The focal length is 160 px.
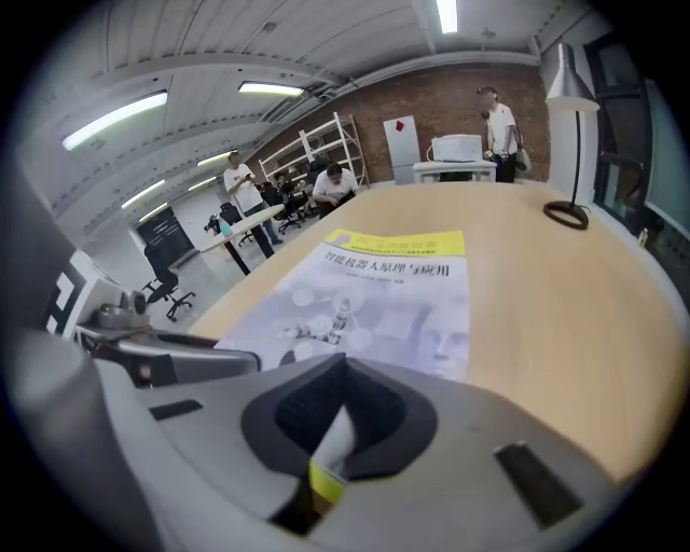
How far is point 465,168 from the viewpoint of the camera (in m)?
1.109

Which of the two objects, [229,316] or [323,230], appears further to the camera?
[323,230]

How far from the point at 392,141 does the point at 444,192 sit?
2.690m

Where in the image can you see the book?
(377, 302)

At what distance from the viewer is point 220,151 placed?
140.64 inches

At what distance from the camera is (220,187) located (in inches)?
226.47

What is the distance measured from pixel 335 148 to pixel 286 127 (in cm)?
176.2

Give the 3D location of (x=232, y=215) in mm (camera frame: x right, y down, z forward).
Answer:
(-2673, -1436, 3358)

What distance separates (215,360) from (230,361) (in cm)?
1.1

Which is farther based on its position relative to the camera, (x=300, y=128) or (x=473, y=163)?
(x=300, y=128)

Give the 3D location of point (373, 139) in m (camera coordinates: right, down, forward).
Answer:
(0.661, -2.909, 2.878)

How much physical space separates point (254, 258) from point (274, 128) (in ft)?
12.941

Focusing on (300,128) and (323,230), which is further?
(300,128)

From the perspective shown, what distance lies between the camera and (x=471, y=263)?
0.212 m

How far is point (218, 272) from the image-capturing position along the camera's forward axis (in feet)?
10.126

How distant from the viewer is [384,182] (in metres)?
3.430

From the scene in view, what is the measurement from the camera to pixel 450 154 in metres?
1.193

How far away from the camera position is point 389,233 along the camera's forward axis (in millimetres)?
360
